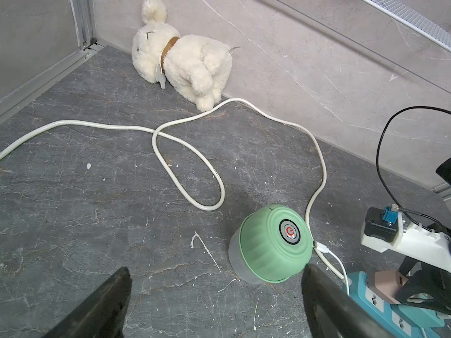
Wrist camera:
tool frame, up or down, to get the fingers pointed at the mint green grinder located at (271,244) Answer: down
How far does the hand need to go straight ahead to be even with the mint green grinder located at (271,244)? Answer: ~0.104 m
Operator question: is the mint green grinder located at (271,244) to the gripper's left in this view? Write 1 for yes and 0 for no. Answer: 0
